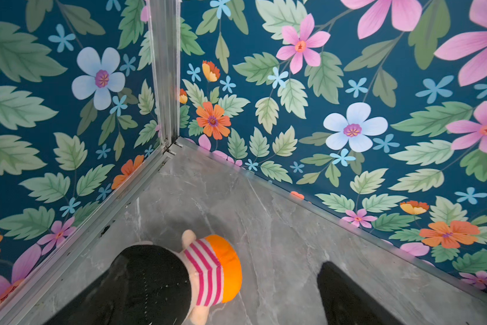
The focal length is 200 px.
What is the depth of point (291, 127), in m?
0.368
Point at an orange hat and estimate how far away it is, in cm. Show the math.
Position in the image: (213, 268)
Edge pixels: (198, 274), (240, 262)
Size in the image = √((240 - 198)² + (274 - 262)²) = 44 px
Actual size ≈ 6.3 cm
Distance = focal length × actual size / size in the image = 200 × 6.3 / 44 = 28.6 cm
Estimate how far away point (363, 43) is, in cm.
25.2
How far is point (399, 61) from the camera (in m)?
0.248
